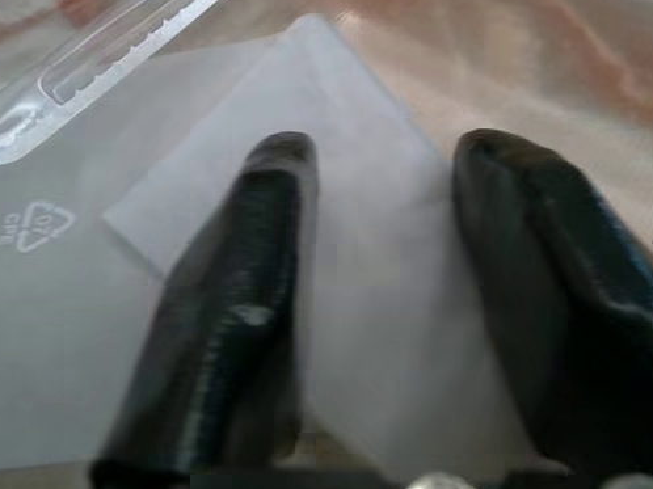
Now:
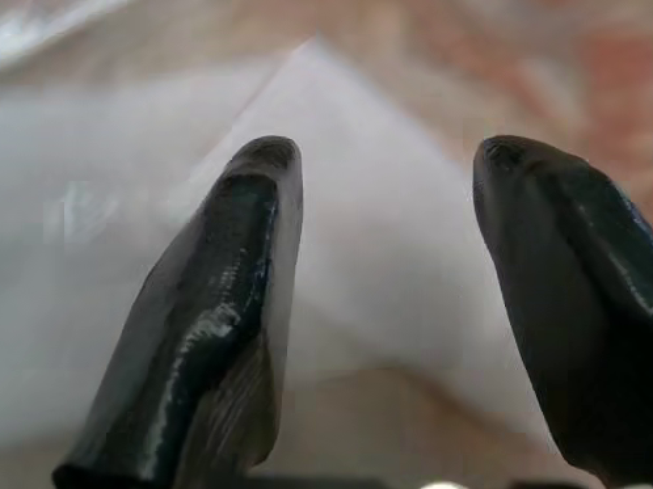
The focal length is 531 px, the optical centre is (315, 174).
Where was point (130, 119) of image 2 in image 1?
[157, 247]
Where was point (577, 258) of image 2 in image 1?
on the gripper
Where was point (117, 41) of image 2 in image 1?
[135, 124]
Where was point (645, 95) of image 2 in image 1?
out of view
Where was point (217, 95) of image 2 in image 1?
hidden
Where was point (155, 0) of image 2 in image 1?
[178, 58]
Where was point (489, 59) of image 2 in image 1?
[649, 97]
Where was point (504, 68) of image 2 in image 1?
out of view
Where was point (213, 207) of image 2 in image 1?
on the gripper
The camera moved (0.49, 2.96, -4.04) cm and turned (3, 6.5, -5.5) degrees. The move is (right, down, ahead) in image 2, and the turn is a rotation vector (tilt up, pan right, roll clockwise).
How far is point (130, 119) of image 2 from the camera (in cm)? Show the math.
Same point in image 1: (157, 247)
Lens distortion: small
With the camera's turn undone = (157, 247) rotated by (-3, -6.5, 5.5) degrees = (79, 260)
Parallax in y = 260 - 119 = 141 px
Pixels from centre = 260 - 174 = 86 px
Depth = (focal length * move down - pixels from centre * move ahead) / parallax = (531 * 2.96 - 86 * (-4.04)) / 141 = (1571.76 - (-347.44)) / 141 = 1919.2 / 141 = 13.6 cm
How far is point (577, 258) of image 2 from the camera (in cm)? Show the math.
Same point in image 1: it moves with the camera, so can't triangulate
Depth by eye: about 6.2 cm
